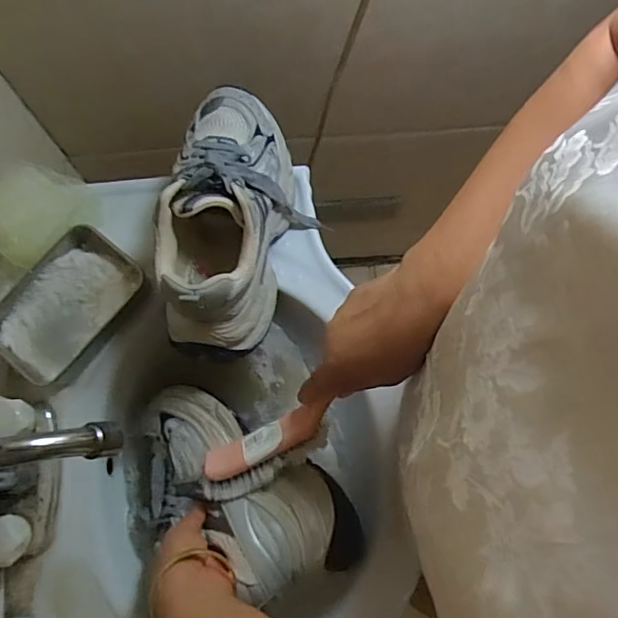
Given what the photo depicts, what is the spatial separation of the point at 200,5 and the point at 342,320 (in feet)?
1.27

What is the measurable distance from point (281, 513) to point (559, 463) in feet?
1.05

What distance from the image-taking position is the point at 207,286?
0.41m

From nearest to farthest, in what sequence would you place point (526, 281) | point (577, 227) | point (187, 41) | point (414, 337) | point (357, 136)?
point (577, 227) < point (526, 281) < point (414, 337) < point (187, 41) < point (357, 136)

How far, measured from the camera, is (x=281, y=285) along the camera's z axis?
53.7cm

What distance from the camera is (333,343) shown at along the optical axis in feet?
1.20

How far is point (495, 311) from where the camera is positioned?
8.60 inches

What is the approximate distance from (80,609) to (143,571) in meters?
0.06

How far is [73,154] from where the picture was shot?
2.437ft

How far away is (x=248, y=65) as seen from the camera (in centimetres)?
64.4

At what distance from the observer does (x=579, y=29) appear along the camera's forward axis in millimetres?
603

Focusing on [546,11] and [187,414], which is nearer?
[187,414]

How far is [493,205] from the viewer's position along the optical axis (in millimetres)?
318

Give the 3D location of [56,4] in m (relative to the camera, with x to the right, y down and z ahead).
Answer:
(-0.253, -0.304, 0.523)

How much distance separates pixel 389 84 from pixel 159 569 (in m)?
0.60

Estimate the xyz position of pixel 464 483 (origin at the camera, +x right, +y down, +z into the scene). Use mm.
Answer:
(62, 69, 206)

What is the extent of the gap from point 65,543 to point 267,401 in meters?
0.23

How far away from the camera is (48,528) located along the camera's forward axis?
0.48 meters

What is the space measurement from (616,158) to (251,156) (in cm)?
35.3

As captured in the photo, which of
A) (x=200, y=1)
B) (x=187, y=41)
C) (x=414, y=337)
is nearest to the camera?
(x=414, y=337)

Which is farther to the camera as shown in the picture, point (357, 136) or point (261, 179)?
point (357, 136)

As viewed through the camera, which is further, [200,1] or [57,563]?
[200,1]

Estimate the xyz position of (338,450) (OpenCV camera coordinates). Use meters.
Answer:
(0.030, 0.145, 0.537)
